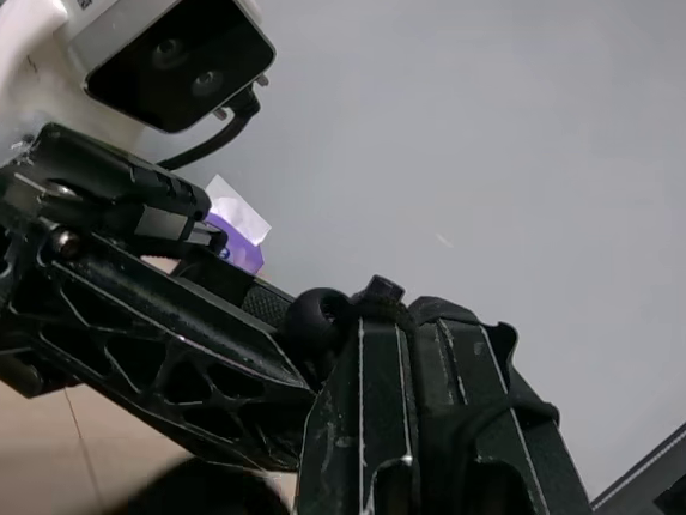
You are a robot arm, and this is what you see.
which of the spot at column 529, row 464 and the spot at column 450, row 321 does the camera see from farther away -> The spot at column 450, row 321
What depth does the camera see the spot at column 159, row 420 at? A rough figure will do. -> 95 mm
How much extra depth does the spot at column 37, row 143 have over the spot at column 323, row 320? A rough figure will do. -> 21 mm
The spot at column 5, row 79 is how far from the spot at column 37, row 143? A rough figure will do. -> 15 mm
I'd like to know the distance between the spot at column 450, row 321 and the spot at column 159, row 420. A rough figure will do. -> 61 mm
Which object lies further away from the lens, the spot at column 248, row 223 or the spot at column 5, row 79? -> The spot at column 248, row 223
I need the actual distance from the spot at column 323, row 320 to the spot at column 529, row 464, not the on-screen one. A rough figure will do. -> 41 mm
